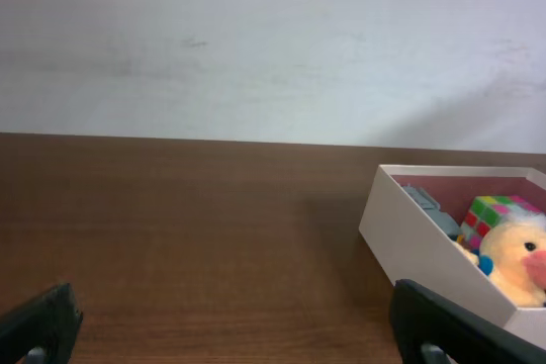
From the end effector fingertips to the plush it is 27 cm.
